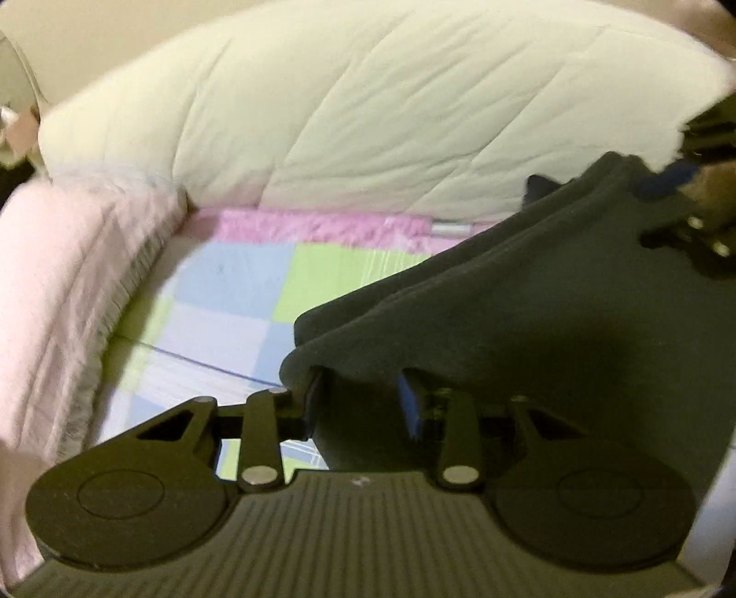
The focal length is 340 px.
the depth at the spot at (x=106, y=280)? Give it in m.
0.369 metres

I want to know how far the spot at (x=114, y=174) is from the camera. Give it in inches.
18.0 inches

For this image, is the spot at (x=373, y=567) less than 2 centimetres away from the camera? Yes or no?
no

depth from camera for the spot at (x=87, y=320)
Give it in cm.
34.7 centimetres

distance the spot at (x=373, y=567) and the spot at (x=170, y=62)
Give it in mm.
592 millimetres

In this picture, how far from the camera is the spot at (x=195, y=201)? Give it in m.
0.519 metres

